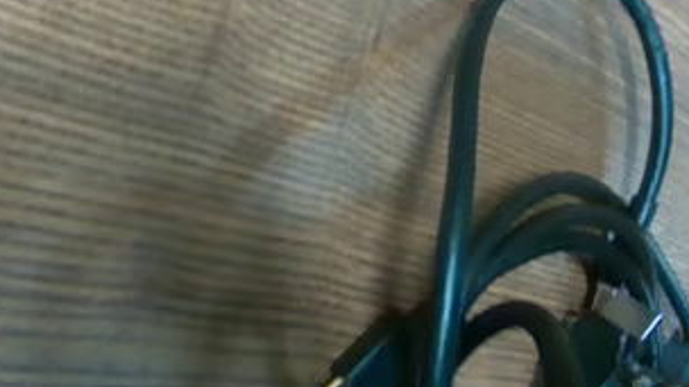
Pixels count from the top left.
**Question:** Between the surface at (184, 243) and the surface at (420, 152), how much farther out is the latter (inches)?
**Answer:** 1.5 inches

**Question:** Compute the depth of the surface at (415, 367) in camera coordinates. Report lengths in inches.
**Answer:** 6.9 inches

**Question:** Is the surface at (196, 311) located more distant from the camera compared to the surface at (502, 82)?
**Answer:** nope

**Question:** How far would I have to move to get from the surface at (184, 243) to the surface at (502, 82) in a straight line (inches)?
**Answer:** 3.8 inches

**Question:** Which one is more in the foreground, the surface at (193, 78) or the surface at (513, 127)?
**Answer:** the surface at (193, 78)

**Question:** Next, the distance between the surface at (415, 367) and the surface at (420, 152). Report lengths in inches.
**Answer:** 2.0 inches

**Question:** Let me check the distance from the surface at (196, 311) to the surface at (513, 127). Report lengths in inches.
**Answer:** 4.0 inches

